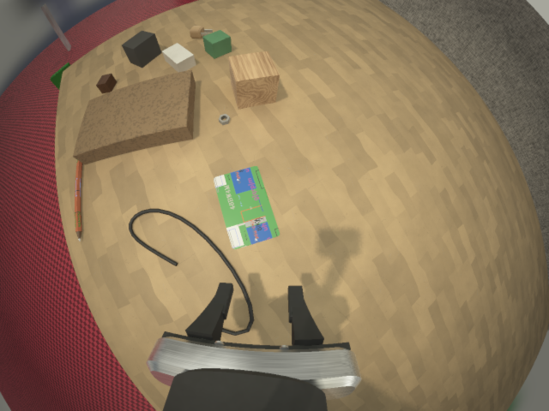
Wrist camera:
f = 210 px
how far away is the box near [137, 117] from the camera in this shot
Approximately 21.7 centimetres.
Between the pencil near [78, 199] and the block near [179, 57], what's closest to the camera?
The pencil.
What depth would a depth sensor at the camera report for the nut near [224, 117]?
Approximately 25.9 centimetres.
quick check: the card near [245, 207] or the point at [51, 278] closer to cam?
The card near [245, 207].
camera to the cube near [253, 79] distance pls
Approximately 21.8 centimetres.
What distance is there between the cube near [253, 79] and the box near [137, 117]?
Approximately 15.4 centimetres.
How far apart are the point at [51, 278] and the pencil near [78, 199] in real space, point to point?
Approximately 149.8 centimetres.
